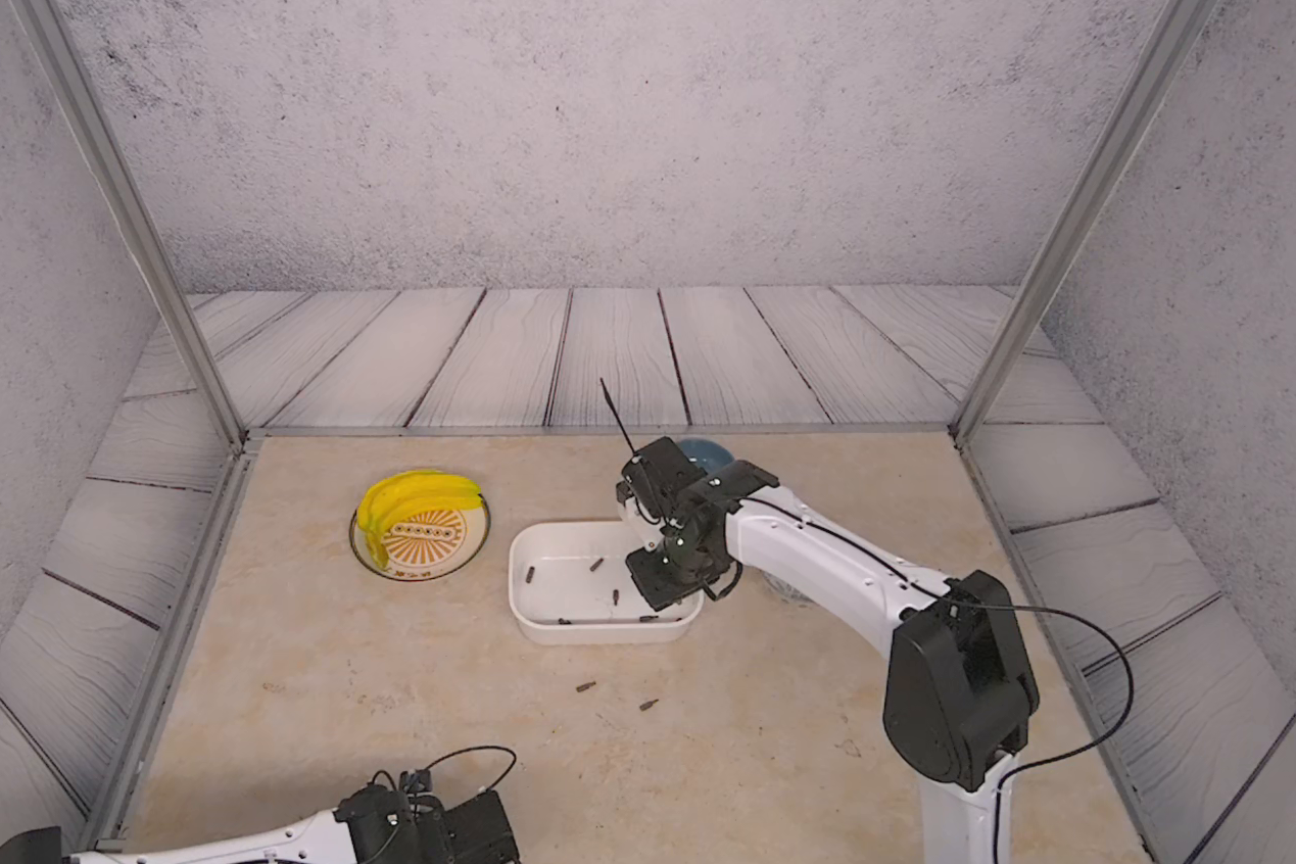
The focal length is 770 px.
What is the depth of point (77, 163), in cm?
89.4
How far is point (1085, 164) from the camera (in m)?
0.937
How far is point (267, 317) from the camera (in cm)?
111.0
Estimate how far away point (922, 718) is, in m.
0.523
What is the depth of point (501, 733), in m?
0.915
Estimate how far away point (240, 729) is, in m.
0.919
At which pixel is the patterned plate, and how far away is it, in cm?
(421, 546), 108.3 cm
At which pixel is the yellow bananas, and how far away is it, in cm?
(387, 499), 107.5 cm
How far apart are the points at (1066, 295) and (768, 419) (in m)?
0.432
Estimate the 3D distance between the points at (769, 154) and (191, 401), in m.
0.885
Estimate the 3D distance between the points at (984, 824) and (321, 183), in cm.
96.0
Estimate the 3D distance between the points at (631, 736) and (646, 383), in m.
0.542
